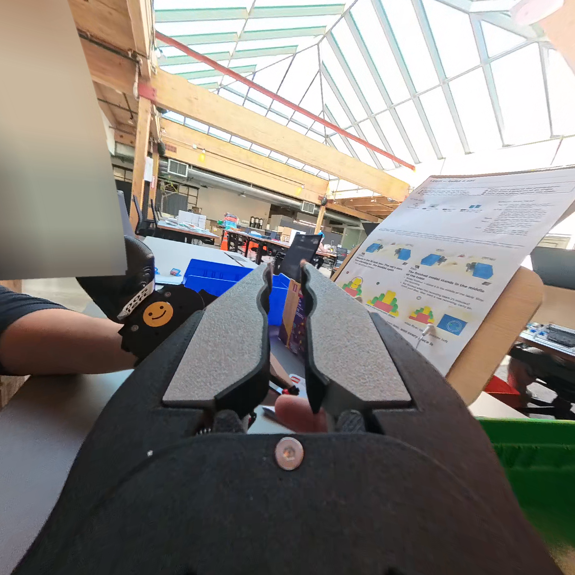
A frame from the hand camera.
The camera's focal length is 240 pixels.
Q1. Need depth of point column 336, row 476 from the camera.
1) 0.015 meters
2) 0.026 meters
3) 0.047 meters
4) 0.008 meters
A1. 3

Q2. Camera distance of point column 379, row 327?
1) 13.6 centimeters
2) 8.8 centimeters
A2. 2

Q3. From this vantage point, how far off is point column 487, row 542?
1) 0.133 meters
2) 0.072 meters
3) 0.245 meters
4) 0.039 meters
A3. 4

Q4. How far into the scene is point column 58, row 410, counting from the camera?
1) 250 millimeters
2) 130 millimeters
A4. 1

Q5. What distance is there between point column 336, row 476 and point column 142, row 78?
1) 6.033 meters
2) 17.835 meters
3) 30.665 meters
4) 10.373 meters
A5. 1

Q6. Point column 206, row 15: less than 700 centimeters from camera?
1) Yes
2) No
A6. 1

